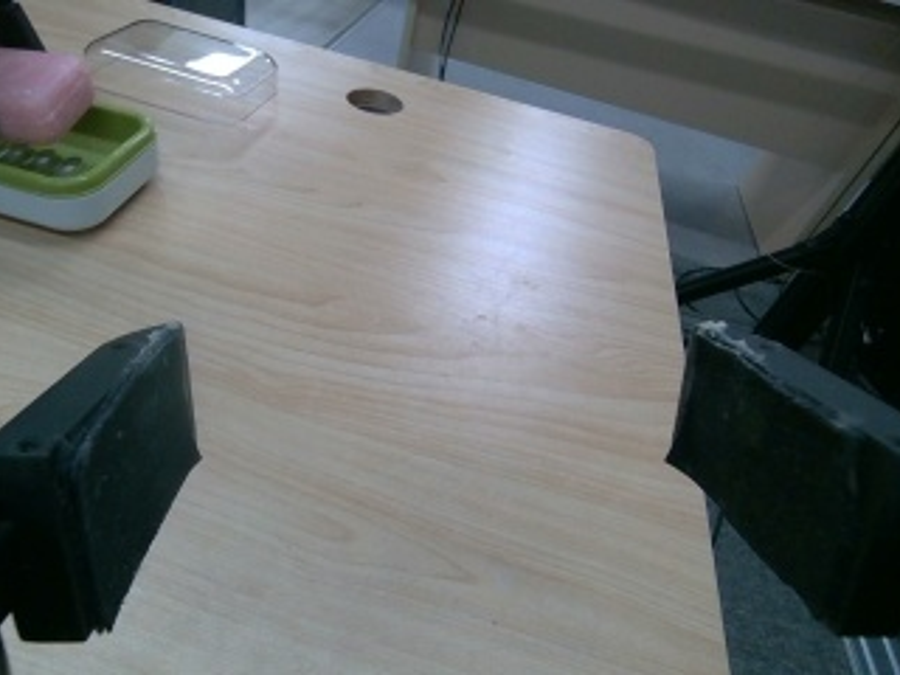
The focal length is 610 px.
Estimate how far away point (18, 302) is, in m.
0.29
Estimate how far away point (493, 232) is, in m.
0.41
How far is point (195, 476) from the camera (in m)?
0.24
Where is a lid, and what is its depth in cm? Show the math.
Pixel: (158, 63)
Edges: (89, 45), (271, 96)
Span in the image = sqrt((271 - 89)^2 + (96 - 45)^2) = 189 px
Real span: about 13.6 cm
Distance from the camera = focal length * real span / span in the image = 610 * 13.6 / 189 = 43.9 cm
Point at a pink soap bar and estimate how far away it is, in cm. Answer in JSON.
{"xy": [32, 85], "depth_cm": 30.7}
